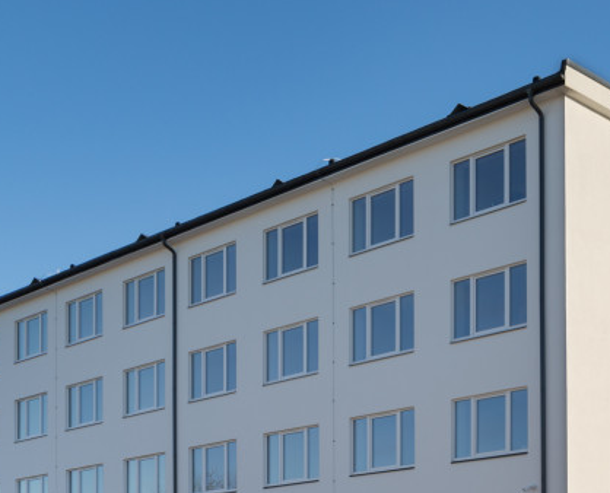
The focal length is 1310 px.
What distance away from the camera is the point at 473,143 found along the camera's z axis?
32803 millimetres

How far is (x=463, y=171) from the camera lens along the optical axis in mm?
33108

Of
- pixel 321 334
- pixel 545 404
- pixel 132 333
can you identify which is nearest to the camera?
pixel 545 404

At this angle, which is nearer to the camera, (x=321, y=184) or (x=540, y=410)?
(x=540, y=410)

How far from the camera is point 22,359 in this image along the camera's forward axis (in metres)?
49.1

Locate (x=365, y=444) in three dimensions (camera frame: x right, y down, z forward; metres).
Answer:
(1.59, 5.18, 34.16)

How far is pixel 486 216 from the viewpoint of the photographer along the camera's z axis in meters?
32.1

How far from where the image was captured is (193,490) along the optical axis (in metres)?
39.5

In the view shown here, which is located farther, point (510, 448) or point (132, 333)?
point (132, 333)

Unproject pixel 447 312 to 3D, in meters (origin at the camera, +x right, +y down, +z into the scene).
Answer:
(3.52, 1.65, 32.52)

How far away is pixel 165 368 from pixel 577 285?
15.6 m

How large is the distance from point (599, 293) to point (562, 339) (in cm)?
204

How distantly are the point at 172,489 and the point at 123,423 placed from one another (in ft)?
12.1

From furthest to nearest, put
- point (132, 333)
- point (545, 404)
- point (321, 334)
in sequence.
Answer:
point (132, 333) > point (321, 334) > point (545, 404)

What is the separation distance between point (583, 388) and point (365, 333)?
6680 millimetres

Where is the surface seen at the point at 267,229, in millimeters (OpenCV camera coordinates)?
(-1099, -490, 38614)

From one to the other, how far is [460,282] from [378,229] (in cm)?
342

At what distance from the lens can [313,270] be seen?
120ft

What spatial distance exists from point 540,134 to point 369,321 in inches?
273

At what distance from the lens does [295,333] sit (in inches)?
1452

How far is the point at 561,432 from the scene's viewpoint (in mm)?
29525

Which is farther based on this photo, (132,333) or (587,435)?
(132,333)

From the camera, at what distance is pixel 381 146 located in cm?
3463
